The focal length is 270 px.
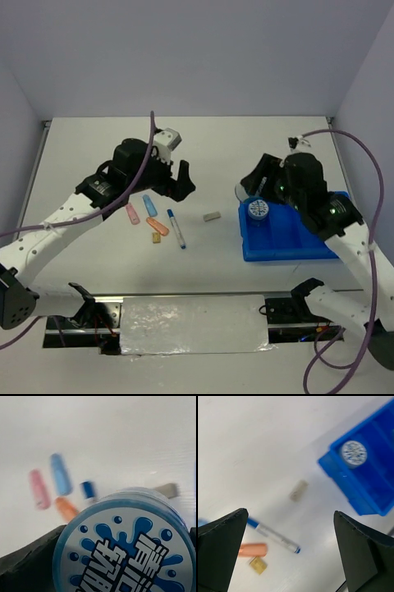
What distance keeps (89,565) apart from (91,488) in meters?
0.36

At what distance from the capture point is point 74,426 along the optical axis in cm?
52.0

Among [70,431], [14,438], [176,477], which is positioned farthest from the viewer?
[14,438]

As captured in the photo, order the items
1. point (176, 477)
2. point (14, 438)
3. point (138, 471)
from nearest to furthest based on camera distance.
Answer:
point (176, 477) < point (138, 471) < point (14, 438)

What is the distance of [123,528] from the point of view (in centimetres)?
11.1

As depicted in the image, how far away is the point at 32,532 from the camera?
1.870 ft

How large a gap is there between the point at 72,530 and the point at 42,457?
0.47m

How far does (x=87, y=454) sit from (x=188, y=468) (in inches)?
7.59

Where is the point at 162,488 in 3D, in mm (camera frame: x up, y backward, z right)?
(8, -397, 98)

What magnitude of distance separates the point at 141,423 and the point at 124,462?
6.9 cm

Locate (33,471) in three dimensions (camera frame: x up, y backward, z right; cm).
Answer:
(4.5, -57.9, -13.0)

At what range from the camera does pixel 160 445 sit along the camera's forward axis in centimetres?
40.8

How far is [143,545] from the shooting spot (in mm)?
109

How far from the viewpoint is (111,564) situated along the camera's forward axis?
0.11m

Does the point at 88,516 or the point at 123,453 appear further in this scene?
the point at 123,453

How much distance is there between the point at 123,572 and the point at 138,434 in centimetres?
35.1

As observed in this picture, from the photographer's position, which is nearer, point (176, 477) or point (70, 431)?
point (176, 477)

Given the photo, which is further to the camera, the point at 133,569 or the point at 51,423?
the point at 51,423

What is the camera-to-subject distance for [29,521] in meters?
0.58

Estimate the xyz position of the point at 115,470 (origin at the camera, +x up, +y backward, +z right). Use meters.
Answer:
(0.040, -0.455, 0.030)

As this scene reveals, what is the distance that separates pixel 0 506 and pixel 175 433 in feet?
1.41

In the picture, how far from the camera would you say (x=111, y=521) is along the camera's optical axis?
11.2 cm

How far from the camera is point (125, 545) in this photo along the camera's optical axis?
0.11 m
